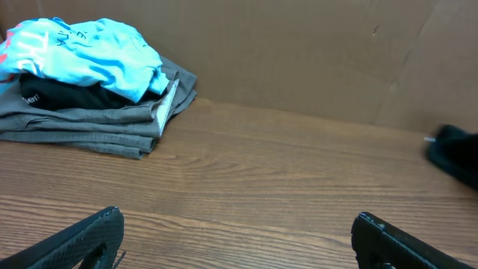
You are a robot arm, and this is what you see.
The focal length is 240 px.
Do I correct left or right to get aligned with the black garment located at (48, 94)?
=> Left.
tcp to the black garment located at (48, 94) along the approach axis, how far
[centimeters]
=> About 26.3 centimeters.
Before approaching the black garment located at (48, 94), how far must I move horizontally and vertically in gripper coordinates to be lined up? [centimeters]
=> 27.3 centimeters to the left and 2.7 centimeters down.
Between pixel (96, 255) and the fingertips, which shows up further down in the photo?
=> Pixel (96, 255).
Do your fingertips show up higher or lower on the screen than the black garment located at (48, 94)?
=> Lower.
